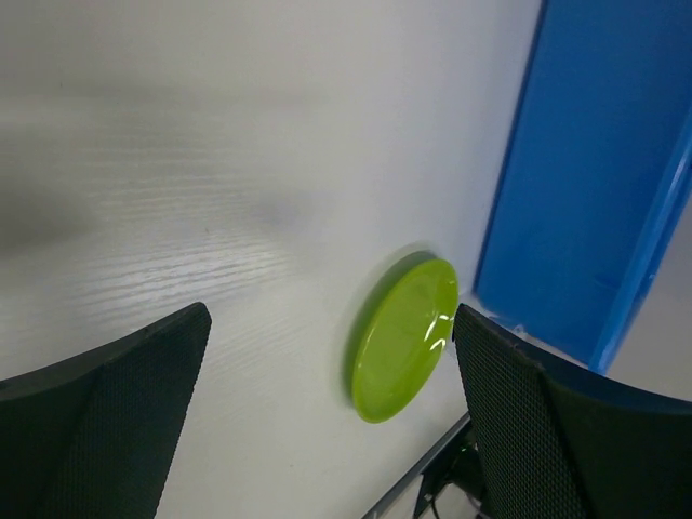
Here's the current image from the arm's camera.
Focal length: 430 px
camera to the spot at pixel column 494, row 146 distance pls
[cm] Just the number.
39.8
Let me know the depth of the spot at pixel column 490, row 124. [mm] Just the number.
377
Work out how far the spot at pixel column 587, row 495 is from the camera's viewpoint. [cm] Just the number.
6.8
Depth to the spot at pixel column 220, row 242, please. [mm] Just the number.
199
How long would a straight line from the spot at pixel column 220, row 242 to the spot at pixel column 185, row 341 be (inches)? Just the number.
3.2
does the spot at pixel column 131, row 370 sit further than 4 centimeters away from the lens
Yes
